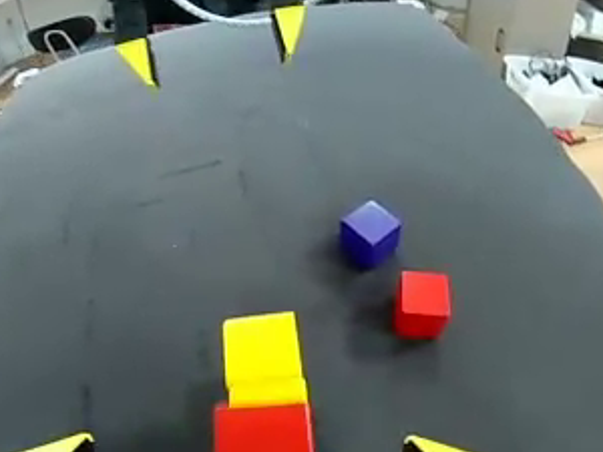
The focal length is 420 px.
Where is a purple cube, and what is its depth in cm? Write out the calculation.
Position in the image: (368, 230)
Opposite edges: (347, 257), (391, 213)
Size in the image = √((391 − 347)² + (257 − 213)²) = 62 px
Actual size ≈ 4.4 cm
Distance = focal length × actual size ÷ size in the image = 420 × 4.4 ÷ 62 = 29.8 cm
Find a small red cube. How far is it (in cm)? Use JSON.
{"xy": [425, 290], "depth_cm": 24.3}
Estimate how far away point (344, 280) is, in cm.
29.0
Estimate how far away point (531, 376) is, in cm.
22.9
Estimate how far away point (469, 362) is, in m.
0.243
